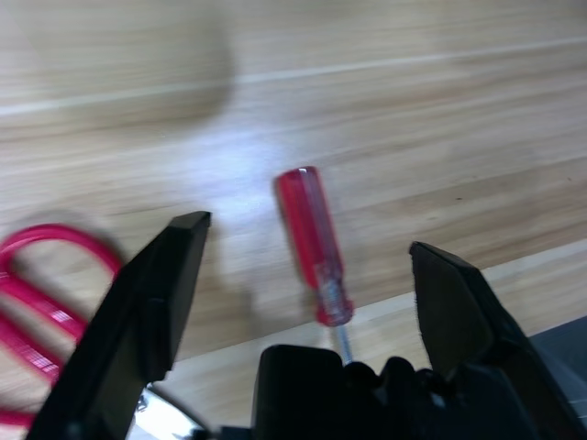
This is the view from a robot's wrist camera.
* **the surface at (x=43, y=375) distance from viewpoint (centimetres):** 17.0
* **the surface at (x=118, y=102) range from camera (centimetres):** 18.4
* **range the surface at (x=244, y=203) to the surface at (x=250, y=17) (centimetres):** 10.3
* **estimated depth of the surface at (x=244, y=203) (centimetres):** 19.3
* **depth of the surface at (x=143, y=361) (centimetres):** 8.5
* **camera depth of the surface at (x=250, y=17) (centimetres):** 19.7
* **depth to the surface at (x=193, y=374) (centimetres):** 18.6
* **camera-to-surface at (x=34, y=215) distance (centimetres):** 17.6
